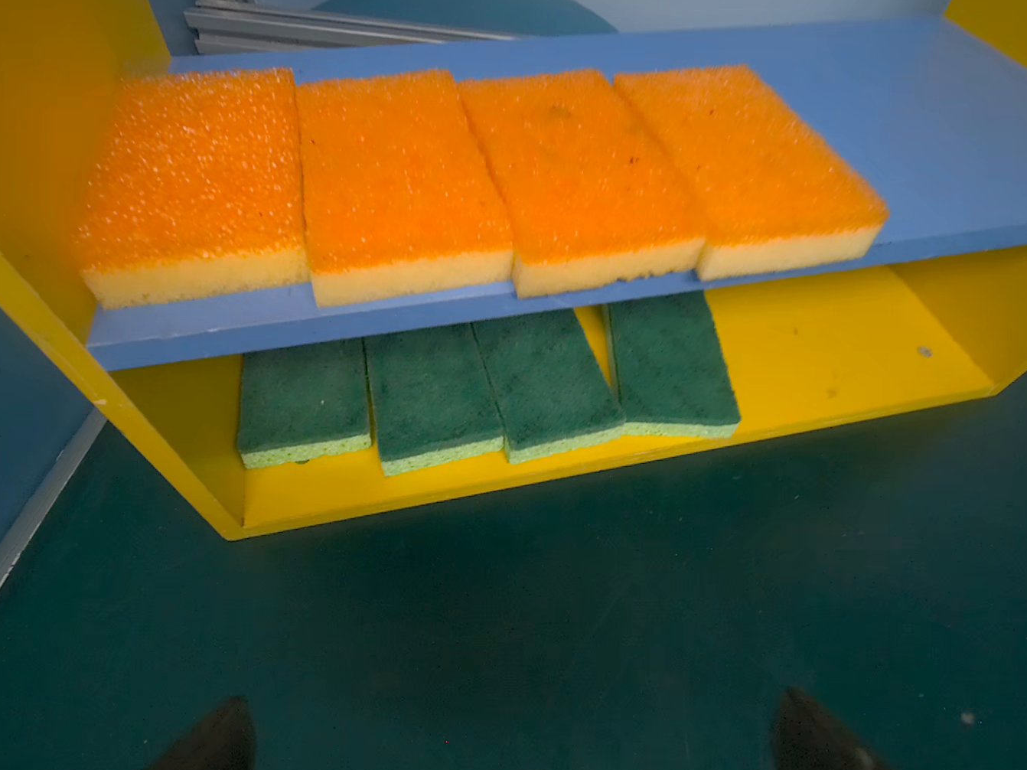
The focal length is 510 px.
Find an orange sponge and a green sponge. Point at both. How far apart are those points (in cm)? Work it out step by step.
Orange sponge: pixel (790, 207), depth: about 19.0 cm
Green sponge: pixel (550, 388), depth: about 30.3 cm
Offset across the image: about 9.8 cm
Depth offset = 30.3 - 19.0 = 11.3 cm
Distance = sqrt(offset across the image^2 + depth offset^2) = sqrt(9.8^2 + 11.3^2) = 15.0 cm
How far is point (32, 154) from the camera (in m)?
0.16
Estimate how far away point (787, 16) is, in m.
0.43
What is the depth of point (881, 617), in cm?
27.3
